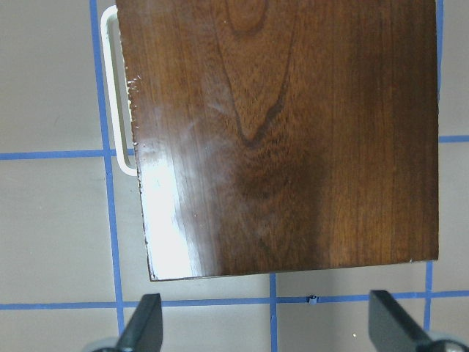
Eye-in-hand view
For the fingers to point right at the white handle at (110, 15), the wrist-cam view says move up.
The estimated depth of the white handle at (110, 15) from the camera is 32.8 cm.
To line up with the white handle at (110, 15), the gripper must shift left.
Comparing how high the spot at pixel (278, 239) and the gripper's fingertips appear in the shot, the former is higher.
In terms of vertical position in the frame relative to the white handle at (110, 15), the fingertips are further down.
